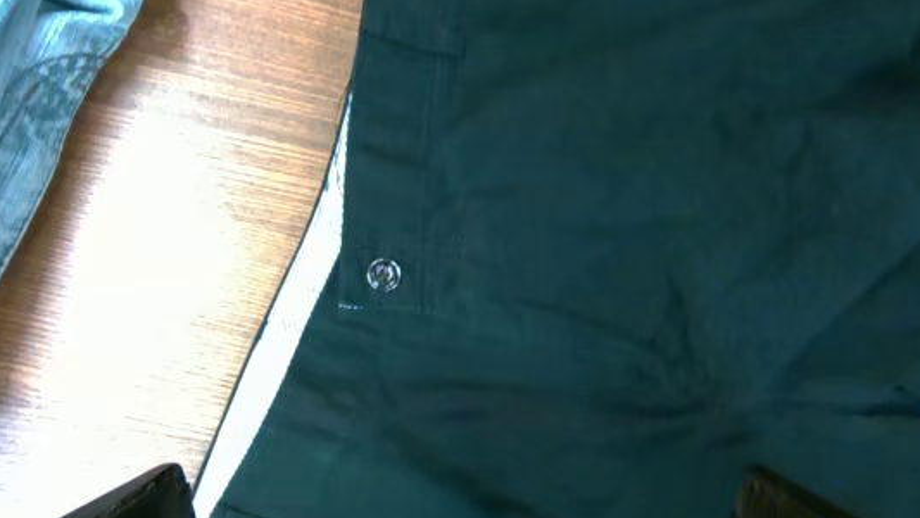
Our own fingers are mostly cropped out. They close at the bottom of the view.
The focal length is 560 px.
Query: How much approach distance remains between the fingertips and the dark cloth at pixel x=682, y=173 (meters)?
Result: 0.217
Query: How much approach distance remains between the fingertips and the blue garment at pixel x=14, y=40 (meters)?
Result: 0.149
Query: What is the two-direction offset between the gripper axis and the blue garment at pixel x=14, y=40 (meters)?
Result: 0.163 to the left and 0.067 up
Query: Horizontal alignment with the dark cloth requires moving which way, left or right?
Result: right
